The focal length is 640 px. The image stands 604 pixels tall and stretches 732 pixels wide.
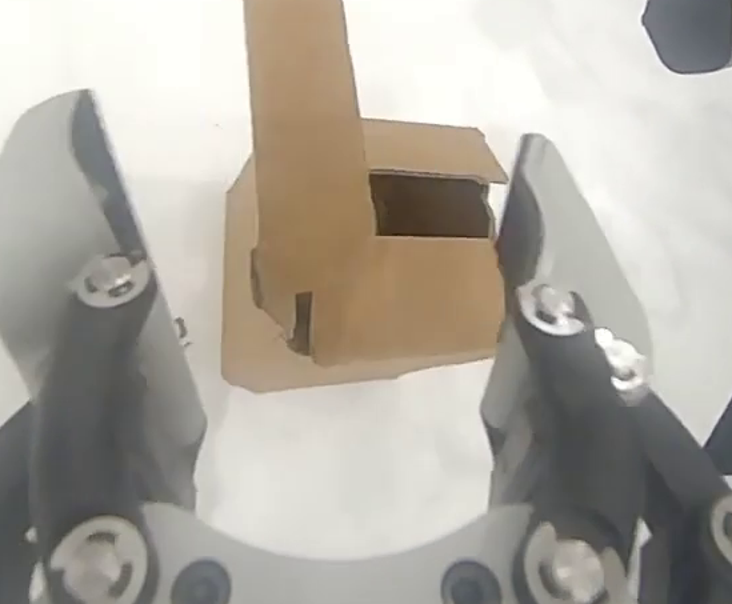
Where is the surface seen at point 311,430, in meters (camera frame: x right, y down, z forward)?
(-0.022, 0.051, 0.276)

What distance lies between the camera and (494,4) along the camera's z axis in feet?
1.208

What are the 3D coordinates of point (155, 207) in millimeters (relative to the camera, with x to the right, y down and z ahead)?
(-88, -39, 263)

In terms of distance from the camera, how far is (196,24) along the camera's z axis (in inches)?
11.23

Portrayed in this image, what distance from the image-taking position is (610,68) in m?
0.399

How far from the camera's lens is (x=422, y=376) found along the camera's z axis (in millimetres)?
301

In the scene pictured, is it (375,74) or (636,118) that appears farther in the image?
(636,118)

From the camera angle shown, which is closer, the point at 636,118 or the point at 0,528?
the point at 0,528

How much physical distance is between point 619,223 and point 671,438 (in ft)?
1.028

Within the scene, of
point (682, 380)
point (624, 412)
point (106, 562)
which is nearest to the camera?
point (106, 562)

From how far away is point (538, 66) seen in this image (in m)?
0.373

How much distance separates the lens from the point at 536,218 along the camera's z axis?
0.109 metres

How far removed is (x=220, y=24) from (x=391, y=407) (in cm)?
19.5

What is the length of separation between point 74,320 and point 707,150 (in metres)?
0.445

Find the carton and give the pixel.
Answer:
(371,275)

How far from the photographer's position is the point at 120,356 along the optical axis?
0.269ft

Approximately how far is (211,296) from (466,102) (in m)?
0.179

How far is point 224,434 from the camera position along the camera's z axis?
26.1cm
